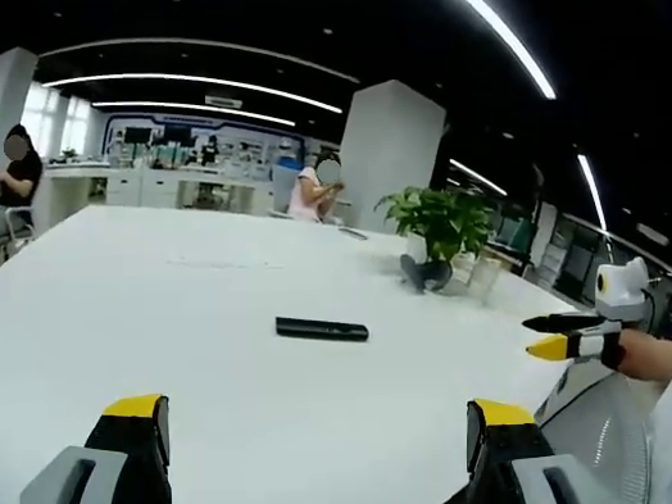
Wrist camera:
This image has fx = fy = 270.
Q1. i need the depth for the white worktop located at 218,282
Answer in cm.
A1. 49.0 cm.

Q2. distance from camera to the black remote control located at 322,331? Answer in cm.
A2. 40.7 cm.

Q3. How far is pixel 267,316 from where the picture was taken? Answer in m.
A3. 0.429 m.

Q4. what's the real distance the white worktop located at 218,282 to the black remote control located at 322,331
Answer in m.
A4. 0.232 m.

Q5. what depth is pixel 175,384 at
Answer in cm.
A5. 23.6 cm.

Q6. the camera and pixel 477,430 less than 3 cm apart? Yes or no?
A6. No.

